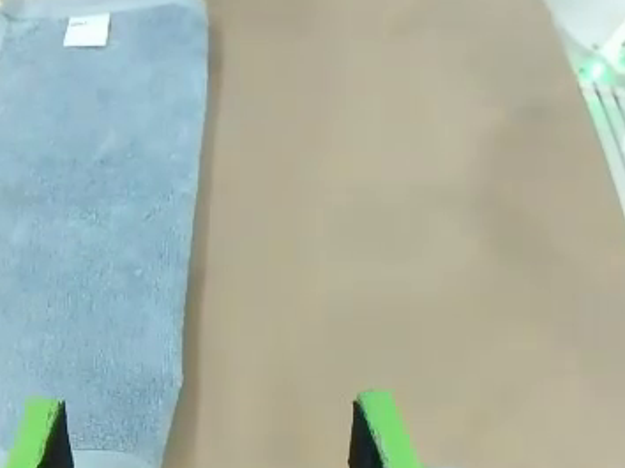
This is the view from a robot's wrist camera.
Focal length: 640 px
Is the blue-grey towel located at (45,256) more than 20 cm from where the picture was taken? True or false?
true
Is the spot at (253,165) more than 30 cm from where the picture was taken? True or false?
true
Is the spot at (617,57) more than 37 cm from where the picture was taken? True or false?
true
